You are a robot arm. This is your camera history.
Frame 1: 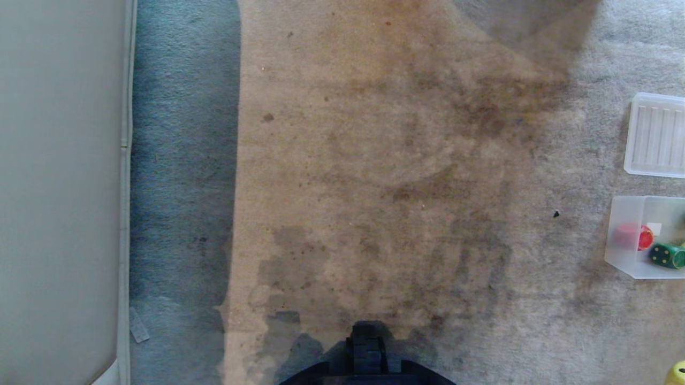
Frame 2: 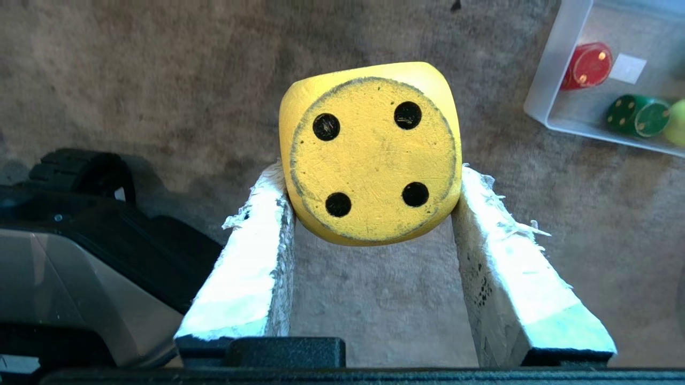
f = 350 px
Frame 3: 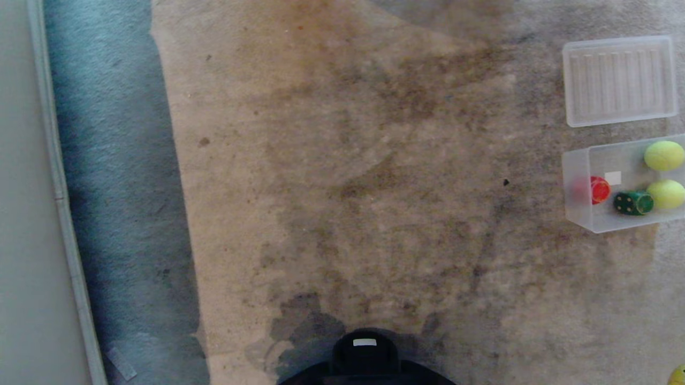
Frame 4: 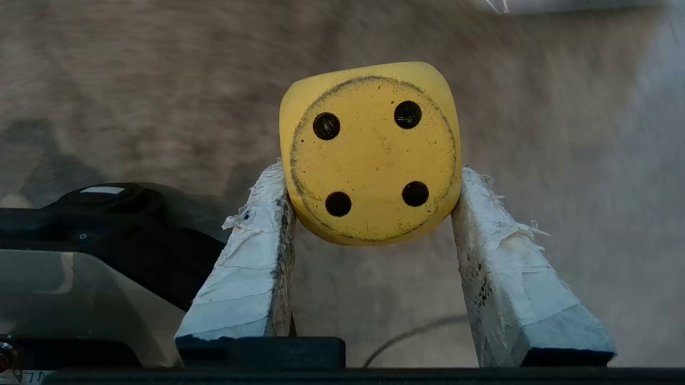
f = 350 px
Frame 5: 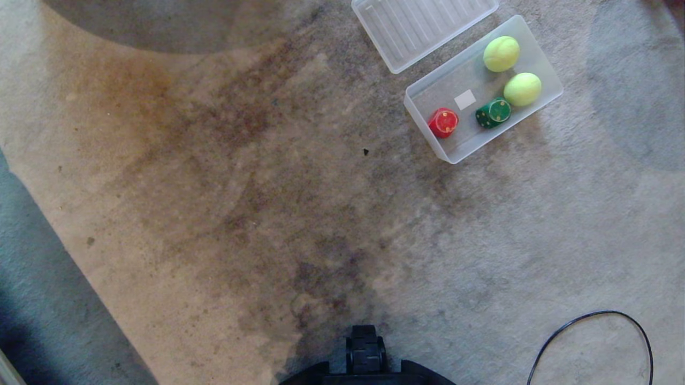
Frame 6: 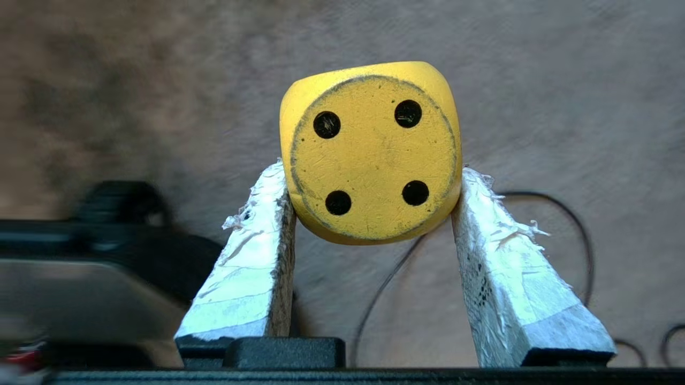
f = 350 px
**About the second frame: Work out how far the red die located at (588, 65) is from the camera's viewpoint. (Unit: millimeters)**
405 millimetres.

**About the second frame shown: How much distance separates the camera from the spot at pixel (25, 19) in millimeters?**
441 millimetres.

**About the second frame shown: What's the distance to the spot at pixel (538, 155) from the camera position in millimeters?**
500 millimetres.

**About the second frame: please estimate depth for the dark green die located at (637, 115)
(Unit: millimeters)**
426 millimetres.

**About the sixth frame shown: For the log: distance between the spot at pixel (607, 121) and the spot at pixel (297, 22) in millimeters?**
474 millimetres.

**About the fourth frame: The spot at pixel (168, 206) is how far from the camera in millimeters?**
536 millimetres.

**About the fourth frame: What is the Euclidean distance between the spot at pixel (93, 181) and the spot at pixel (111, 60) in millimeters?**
186 millimetres.

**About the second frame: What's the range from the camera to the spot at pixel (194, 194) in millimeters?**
522 millimetres.

